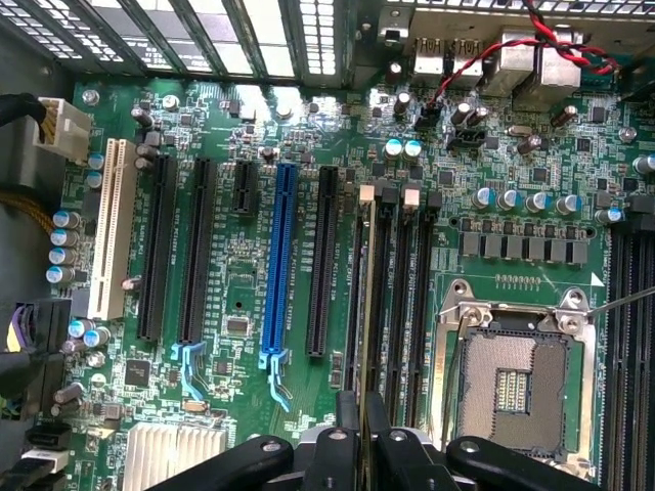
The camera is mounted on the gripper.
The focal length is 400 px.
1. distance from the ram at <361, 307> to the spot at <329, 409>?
about 52 millimeters
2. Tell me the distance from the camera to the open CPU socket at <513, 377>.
about 192 millimeters
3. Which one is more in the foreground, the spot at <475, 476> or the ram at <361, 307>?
the spot at <475, 476>
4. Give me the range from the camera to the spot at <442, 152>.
about 201 millimeters
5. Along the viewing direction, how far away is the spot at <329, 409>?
about 195 millimeters
